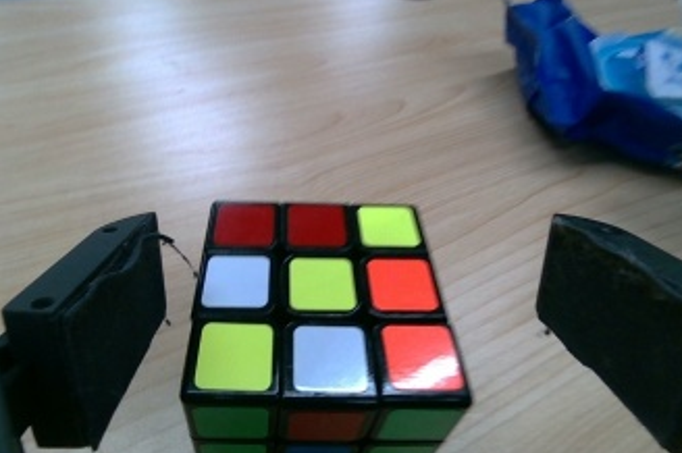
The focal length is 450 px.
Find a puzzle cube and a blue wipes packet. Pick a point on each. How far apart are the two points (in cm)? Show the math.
Puzzle cube: pixel (325, 393), depth ≈ 8.3 cm
Blue wipes packet: pixel (589, 77), depth ≈ 22.0 cm
Offset across the image ≈ 17.1 cm
Depth offset = 22.0 - 8.3 = 13.7 cm
Distance = √(offset across the image² + depth offset²) = √(17.1² + 13.7²) = 21.9 cm
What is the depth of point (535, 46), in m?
0.252
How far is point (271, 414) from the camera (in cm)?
8.5
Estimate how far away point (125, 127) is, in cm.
23.8
